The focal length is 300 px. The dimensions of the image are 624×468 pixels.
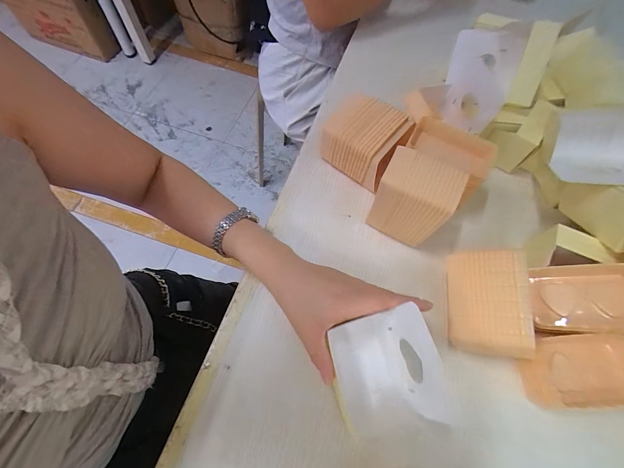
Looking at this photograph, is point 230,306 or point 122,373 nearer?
point 122,373

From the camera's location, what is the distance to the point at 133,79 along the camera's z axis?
5.057 feet

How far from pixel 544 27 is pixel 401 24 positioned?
0.317m

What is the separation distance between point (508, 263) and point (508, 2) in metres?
0.726

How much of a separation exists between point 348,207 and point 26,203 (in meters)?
0.321

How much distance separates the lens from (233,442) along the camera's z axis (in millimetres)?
294

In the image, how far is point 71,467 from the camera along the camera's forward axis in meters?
0.260

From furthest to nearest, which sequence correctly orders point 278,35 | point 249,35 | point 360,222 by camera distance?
point 249,35
point 278,35
point 360,222

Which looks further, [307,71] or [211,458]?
[307,71]

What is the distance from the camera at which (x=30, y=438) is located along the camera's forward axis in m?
0.185

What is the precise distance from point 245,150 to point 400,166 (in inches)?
45.25

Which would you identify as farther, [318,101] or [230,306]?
[318,101]

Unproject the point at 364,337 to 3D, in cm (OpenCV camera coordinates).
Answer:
(5.6, 11.2, 32.6)

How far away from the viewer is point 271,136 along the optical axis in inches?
57.43

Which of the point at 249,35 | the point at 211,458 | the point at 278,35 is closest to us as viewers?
the point at 211,458

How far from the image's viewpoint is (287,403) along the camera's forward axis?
31.0 centimetres

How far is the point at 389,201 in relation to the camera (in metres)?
0.338

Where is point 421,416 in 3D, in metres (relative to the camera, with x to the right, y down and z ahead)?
(0.111, 0.185, 0.306)

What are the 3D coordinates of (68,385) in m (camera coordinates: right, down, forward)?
(-0.164, 0.102, 0.203)

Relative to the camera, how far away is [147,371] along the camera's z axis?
0.312 m

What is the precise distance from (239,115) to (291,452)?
145.8 centimetres

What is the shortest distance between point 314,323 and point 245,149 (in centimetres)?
120.1

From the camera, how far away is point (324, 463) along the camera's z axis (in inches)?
11.32
